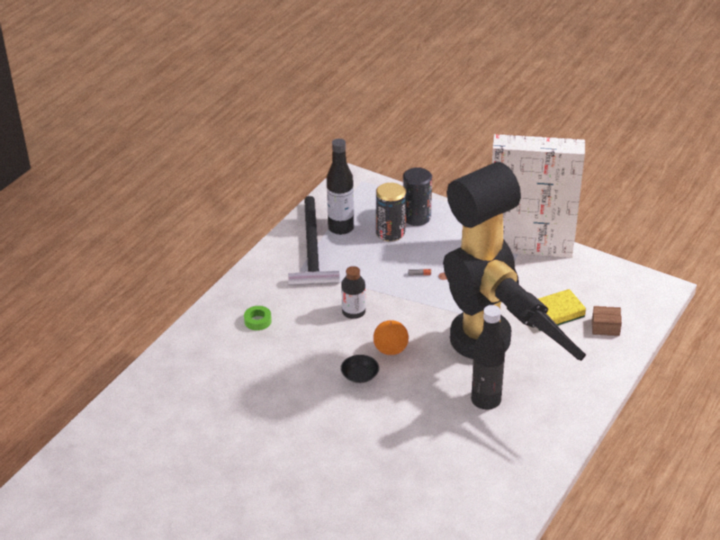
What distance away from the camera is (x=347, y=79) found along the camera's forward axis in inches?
191.56

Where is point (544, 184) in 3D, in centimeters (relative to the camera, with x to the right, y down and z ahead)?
(38.9, -18.1, 281.3)

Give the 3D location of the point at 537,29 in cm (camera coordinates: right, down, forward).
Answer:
(68.1, -92.3, 512.3)

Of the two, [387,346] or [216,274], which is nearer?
[387,346]

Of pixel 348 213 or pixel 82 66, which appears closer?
pixel 348 213

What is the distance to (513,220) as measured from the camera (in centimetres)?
288.7

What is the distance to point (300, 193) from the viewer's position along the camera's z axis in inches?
171.09

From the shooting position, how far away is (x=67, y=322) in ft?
12.74

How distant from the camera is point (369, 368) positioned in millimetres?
2670

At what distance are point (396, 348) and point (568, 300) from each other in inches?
15.46

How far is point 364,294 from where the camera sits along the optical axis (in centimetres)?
276.8

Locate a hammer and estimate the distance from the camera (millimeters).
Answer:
(312, 253), 2915 millimeters

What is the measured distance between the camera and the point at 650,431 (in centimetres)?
352.8

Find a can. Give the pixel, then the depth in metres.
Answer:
[418, 195], 2.964 metres

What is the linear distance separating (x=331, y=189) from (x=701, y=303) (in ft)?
4.83

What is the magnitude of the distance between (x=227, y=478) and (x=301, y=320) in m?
0.45

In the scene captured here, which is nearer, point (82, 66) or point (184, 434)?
point (184, 434)

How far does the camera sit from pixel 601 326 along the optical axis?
8.948ft

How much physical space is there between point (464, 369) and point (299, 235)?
0.56 m
